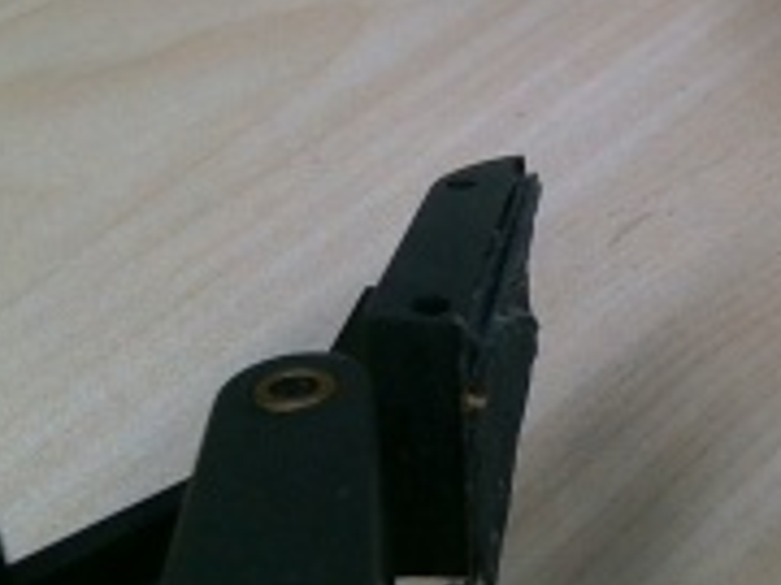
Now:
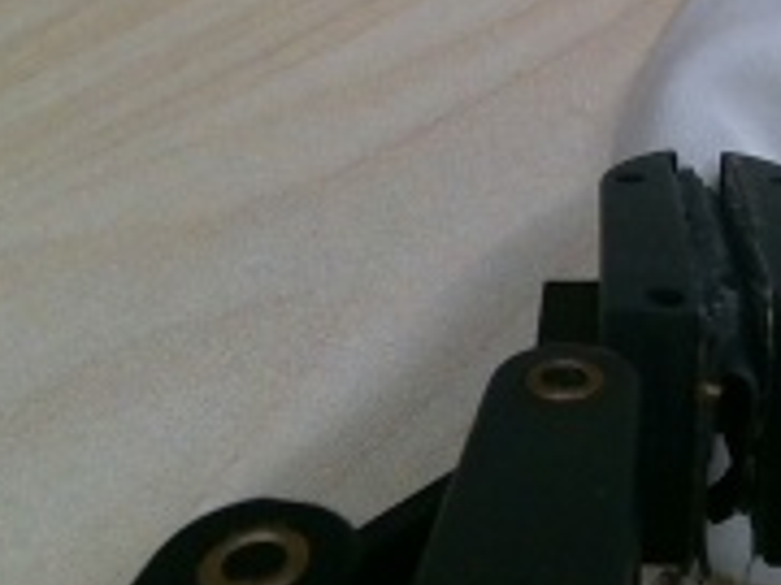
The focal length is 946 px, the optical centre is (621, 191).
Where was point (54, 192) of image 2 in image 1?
out of view
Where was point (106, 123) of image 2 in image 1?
out of view
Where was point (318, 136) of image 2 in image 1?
out of view
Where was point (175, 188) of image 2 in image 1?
out of view
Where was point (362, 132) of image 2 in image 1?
out of view
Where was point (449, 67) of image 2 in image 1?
out of view
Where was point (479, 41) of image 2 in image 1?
out of view
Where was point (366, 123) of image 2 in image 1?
out of view
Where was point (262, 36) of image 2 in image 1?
out of view
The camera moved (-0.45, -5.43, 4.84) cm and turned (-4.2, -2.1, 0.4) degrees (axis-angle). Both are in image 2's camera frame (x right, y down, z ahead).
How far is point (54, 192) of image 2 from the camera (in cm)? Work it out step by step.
In image 1: out of view, so can't triangulate
Depth: about 11.2 cm
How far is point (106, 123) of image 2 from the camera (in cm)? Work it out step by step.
In image 1: out of view, so can't triangulate
Depth: about 11.7 cm
